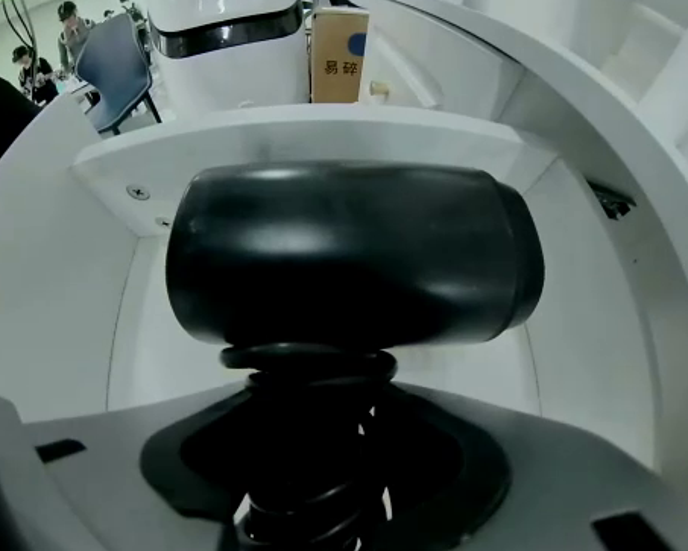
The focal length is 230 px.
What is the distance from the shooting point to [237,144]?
91mm

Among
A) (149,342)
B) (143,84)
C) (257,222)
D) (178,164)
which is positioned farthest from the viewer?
(143,84)

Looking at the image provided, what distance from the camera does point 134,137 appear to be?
0.250 ft

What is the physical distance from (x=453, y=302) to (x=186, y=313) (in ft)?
0.300

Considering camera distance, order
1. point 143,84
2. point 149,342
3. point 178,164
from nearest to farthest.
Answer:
1. point 178,164
2. point 149,342
3. point 143,84

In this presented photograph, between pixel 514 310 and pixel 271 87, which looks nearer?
pixel 514 310

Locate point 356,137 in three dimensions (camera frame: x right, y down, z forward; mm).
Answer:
(7, -65, 97)

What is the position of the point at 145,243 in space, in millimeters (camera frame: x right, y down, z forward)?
(-150, -23, 137)

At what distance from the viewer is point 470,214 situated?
0.071m

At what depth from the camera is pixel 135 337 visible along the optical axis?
0.114 metres

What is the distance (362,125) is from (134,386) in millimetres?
198

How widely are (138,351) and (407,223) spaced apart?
6.69 inches

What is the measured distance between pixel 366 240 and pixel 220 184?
0.175 ft

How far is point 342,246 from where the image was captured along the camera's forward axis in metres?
0.069

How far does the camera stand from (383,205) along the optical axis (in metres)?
0.070

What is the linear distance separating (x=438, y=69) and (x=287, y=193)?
0.648 feet

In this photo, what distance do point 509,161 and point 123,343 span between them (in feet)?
0.883

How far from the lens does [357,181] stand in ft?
0.235

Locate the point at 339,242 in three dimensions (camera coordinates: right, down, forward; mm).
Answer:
(-1, -10, 68)

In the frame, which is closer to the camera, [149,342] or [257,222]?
[257,222]

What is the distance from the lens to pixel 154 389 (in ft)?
0.345

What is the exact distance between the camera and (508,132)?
0.327ft

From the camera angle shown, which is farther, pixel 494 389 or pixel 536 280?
pixel 494 389
